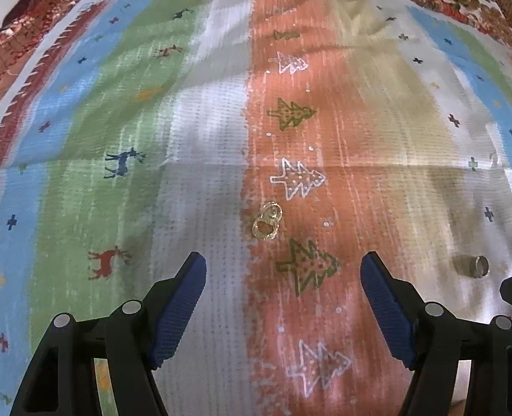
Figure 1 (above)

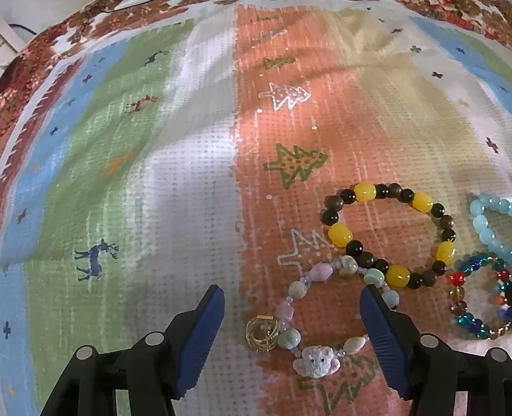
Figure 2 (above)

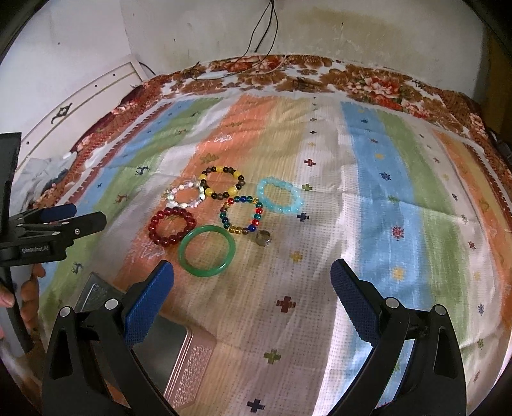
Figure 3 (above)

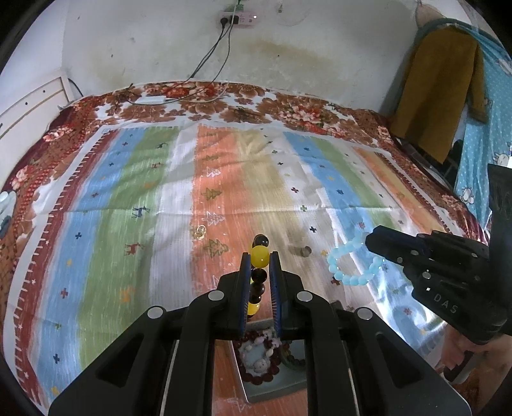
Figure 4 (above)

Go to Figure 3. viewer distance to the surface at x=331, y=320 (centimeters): 16.6
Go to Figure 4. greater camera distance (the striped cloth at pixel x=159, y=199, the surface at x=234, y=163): surface at x=234, y=163
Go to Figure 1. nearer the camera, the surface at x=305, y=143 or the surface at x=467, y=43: surface at x=305, y=143
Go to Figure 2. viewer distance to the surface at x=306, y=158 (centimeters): 17.1
